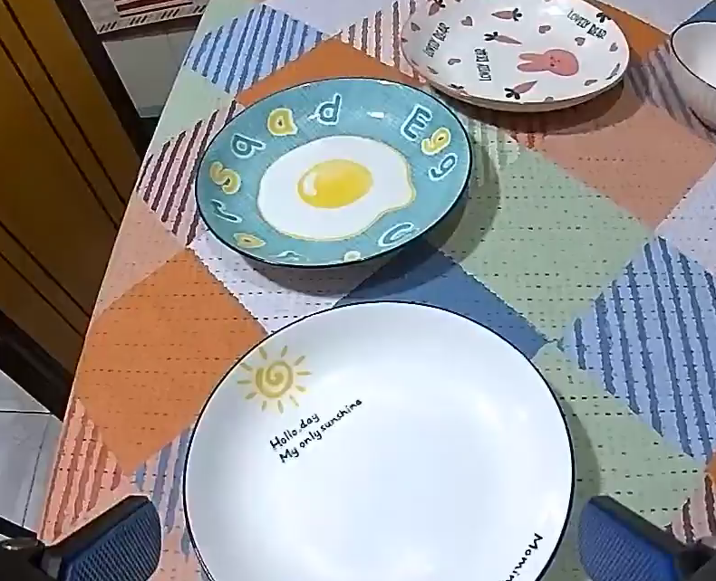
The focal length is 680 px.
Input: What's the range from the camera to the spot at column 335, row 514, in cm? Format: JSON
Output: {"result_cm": 34.9}
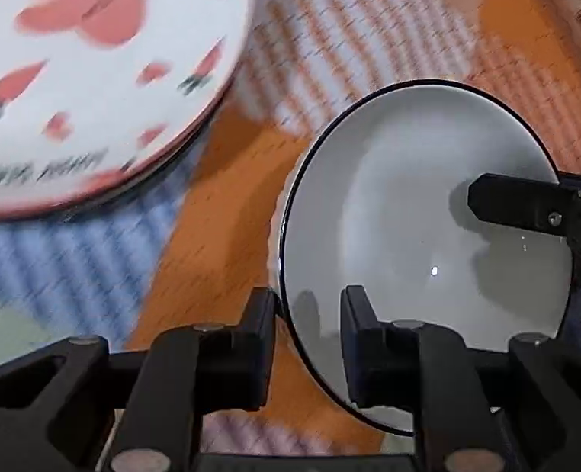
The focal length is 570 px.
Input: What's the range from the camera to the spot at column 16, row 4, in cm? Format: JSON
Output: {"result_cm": 21.1}
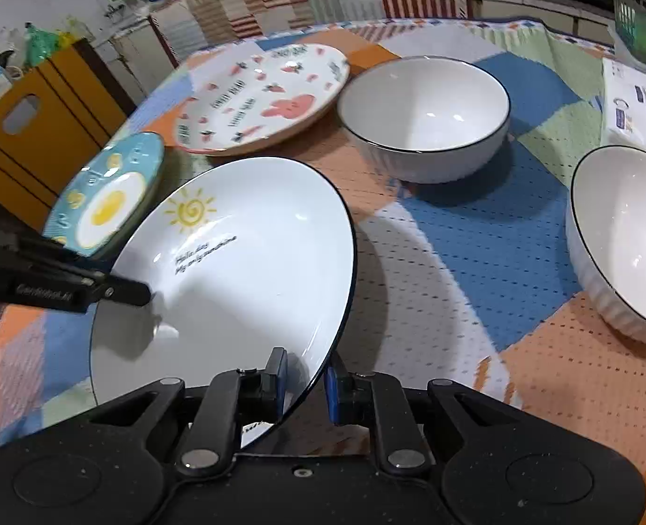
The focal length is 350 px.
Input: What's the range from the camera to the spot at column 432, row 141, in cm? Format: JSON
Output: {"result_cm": 25.3}
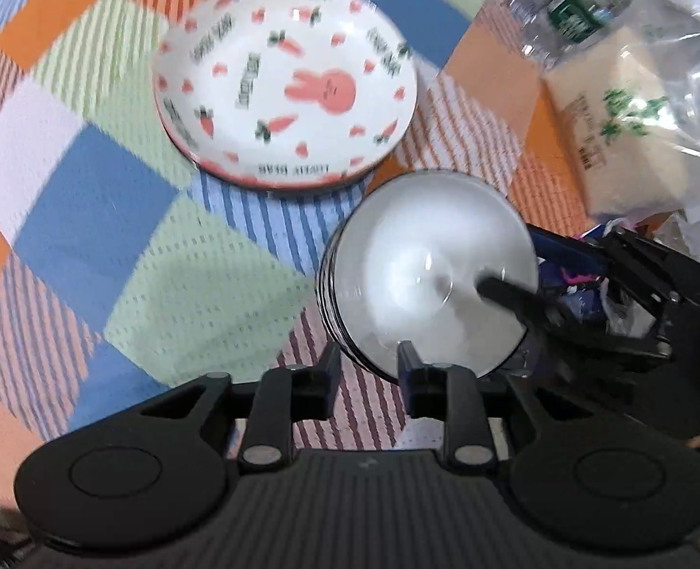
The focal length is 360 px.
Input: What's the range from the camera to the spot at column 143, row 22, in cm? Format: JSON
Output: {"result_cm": 23.5}
